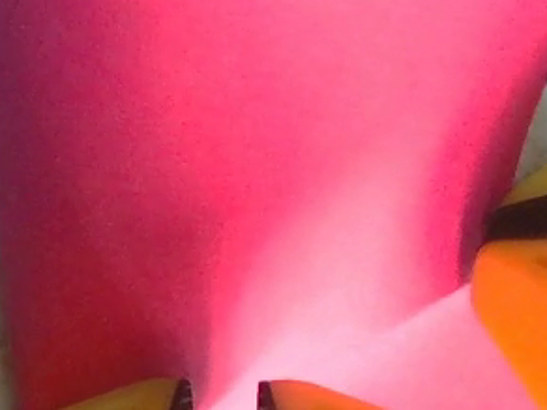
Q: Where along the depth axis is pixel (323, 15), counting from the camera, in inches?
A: Approx. 3.4 in
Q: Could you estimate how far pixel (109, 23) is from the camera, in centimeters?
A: Approx. 6.8 cm
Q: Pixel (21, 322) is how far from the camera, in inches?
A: Approx. 2.9 in
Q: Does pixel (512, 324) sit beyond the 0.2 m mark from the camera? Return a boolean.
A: False
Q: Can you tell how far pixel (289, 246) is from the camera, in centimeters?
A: Approx. 9.9 cm
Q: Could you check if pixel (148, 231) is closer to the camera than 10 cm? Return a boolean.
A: True
